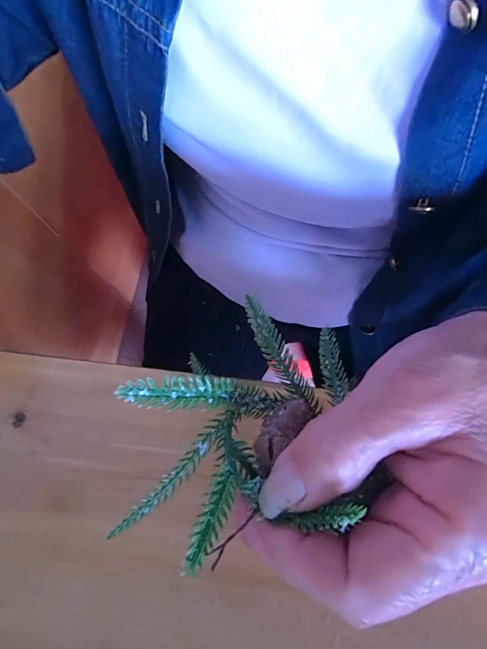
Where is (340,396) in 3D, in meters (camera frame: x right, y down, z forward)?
(0.045, 0.034, 0.166)

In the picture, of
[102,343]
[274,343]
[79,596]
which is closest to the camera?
[274,343]

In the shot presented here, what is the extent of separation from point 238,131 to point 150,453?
0.196 metres

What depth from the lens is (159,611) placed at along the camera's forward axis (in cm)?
19.6

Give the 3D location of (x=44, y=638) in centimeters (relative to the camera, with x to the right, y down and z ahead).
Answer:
(-10.8, 17.0, 19.4)

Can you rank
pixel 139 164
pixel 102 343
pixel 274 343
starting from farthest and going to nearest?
pixel 102 343, pixel 139 164, pixel 274 343

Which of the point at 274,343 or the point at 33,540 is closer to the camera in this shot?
the point at 274,343

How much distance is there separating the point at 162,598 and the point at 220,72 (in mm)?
283

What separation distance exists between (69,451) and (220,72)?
232mm

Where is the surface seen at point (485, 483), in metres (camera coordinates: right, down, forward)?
(0.066, 0.043, 0.098)

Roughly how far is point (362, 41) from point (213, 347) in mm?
303

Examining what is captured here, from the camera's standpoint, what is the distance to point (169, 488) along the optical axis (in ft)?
0.474

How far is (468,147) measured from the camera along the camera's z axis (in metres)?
0.166

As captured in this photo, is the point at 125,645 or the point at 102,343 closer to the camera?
the point at 125,645

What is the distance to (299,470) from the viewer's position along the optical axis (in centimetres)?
11.4

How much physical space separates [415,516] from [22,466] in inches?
8.65

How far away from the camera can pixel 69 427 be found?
224 millimetres

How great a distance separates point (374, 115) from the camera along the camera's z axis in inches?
6.98

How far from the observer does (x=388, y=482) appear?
11.4cm

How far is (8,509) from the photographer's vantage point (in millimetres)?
214

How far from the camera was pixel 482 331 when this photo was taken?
127 millimetres

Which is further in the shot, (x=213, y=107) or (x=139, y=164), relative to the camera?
(x=139, y=164)

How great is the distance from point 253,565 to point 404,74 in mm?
251
